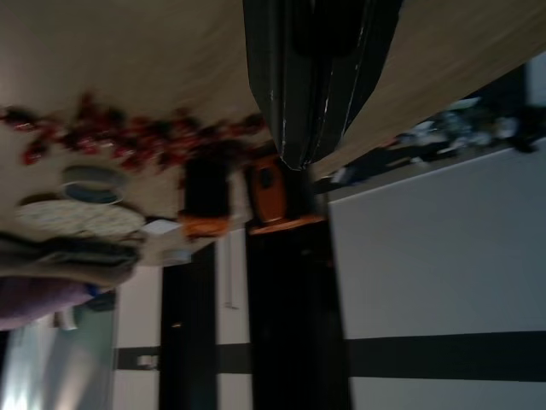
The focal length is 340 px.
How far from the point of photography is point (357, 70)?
0.069 meters

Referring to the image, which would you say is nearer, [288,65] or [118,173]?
[288,65]

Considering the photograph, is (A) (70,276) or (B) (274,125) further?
(A) (70,276)

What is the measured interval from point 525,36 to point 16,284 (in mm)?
1047

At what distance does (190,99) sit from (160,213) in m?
0.343

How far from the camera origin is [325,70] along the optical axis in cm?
6.7

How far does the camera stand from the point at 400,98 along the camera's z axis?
344 mm

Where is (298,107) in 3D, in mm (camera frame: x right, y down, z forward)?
(5, -22, 77)

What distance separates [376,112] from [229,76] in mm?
161

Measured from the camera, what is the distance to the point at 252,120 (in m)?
0.357

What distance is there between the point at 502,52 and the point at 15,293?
1.035 meters

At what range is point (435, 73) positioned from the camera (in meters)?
0.312

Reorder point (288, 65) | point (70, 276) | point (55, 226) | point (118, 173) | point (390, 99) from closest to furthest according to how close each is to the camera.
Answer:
point (288, 65) < point (390, 99) < point (118, 173) < point (55, 226) < point (70, 276)

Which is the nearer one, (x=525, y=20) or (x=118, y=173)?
(x=525, y=20)

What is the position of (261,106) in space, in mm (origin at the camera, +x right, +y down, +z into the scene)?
(-3, -24, 82)

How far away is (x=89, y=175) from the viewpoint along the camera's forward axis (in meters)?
0.419

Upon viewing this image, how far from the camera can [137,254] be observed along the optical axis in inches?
32.46

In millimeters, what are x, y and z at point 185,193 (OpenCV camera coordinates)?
(-103, -17, 399)

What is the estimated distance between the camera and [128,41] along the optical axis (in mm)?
249

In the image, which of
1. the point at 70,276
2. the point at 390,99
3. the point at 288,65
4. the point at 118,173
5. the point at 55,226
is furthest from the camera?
the point at 70,276

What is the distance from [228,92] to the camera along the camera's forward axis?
0.313 meters

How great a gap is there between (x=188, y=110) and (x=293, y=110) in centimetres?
27.9

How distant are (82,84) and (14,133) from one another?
4.55 inches
